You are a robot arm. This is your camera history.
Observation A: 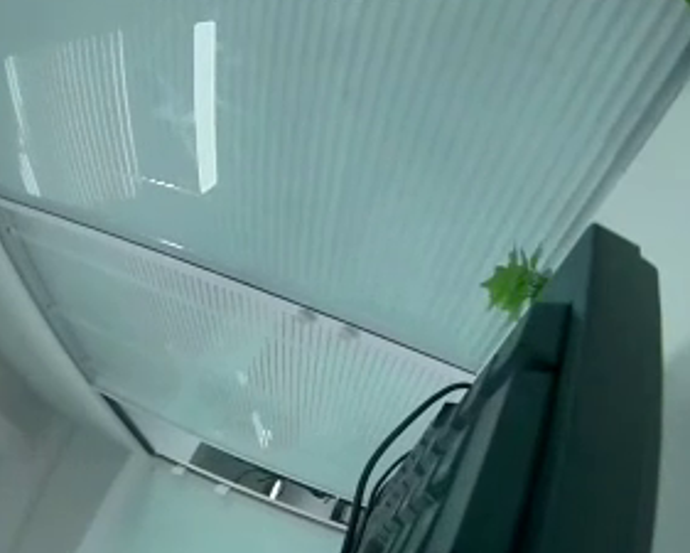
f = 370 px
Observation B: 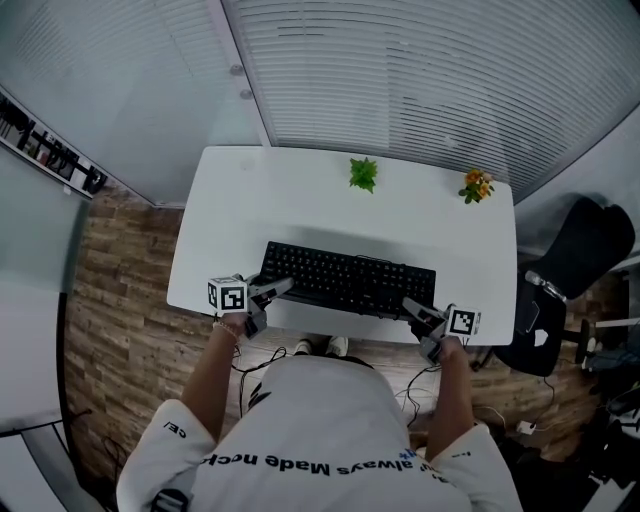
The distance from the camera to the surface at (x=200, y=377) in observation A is 1.062 m.
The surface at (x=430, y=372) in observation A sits 0.710 m from the camera.
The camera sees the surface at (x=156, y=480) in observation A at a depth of 1.730 m.
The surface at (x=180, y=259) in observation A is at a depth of 0.818 m.
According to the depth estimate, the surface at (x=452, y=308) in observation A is 0.627 m from the camera.
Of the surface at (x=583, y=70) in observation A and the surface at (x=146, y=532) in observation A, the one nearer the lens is the surface at (x=583, y=70) in observation A.
